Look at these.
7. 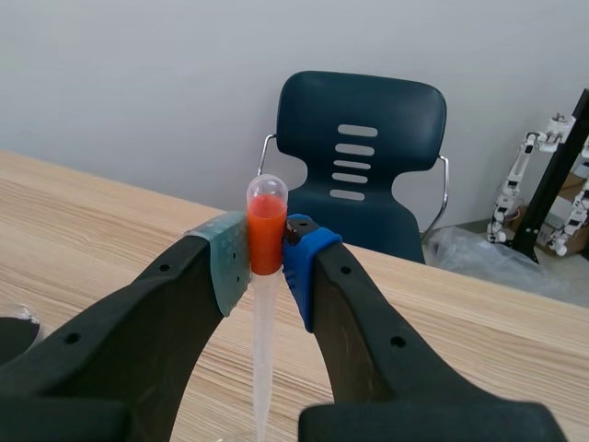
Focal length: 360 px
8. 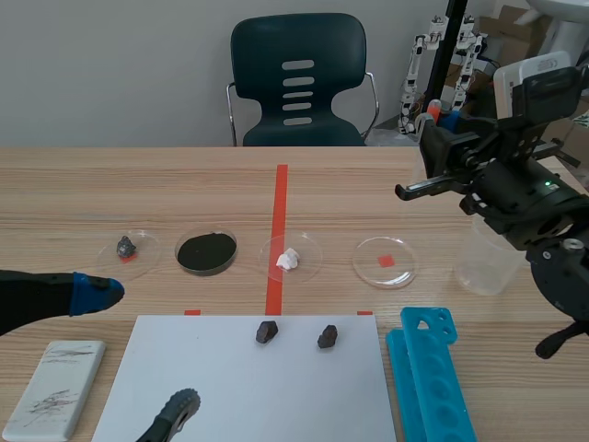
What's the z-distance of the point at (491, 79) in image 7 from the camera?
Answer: approximately 124.5 cm
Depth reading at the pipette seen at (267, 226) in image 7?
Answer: approximately 11.1 cm
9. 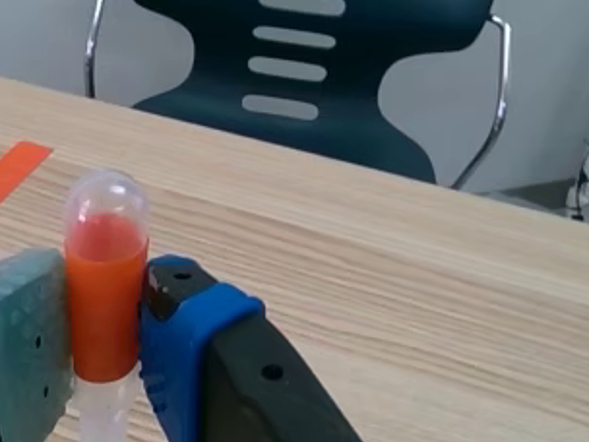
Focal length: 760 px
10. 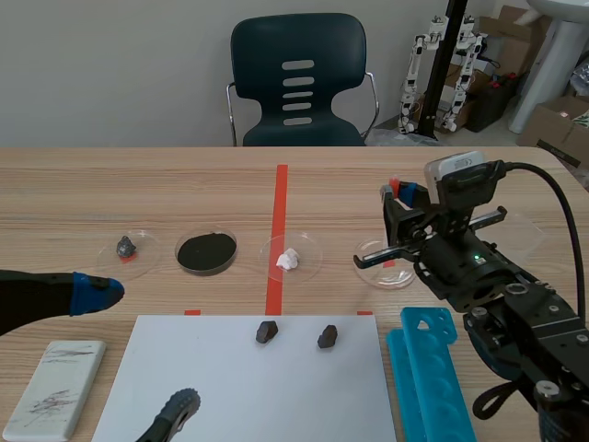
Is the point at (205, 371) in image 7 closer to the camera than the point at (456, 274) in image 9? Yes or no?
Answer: yes
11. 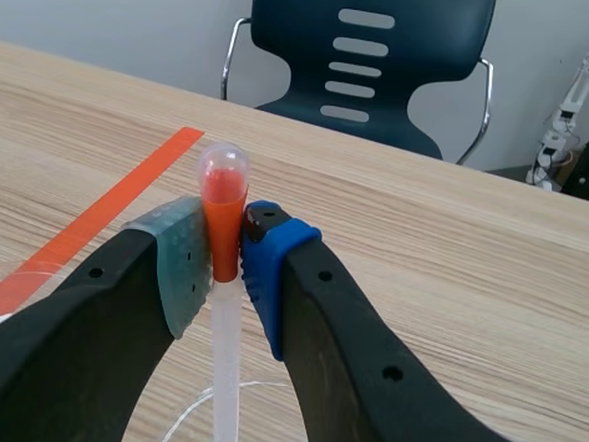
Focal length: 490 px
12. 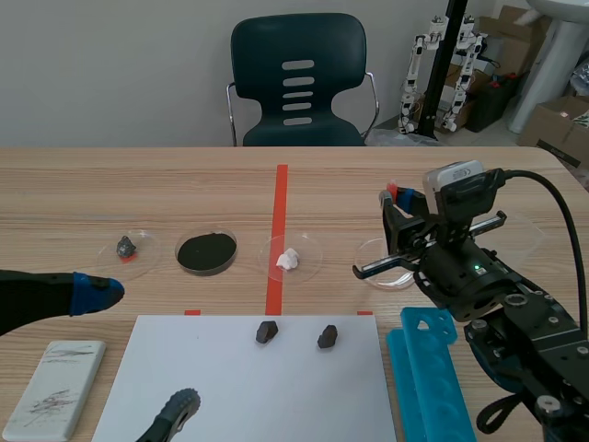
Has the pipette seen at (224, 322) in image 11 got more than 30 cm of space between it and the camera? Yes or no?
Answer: no
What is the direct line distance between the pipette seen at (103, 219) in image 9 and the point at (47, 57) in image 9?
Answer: approximately 105.8 cm
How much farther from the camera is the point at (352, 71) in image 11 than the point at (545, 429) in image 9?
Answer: 72.9 cm
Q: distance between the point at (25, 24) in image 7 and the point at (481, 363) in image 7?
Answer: approximately 108.3 cm
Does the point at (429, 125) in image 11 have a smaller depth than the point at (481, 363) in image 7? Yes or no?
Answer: no
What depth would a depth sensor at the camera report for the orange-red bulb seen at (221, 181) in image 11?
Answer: approximately 10.9 cm
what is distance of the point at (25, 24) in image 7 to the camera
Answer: approximately 80.2 cm
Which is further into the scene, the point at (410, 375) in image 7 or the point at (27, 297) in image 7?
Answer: the point at (27, 297) in image 7
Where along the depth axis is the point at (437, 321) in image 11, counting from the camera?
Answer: approximately 28.0 cm
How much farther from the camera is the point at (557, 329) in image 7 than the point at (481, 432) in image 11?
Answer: 31.2 cm
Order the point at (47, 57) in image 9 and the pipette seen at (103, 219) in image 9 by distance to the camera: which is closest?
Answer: the pipette seen at (103, 219) in image 9
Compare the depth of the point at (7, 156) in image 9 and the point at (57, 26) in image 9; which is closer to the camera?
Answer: the point at (7, 156) in image 9
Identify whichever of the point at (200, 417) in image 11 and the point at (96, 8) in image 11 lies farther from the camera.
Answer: the point at (96, 8) in image 11
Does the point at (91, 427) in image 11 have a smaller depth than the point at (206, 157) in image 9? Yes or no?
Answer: yes
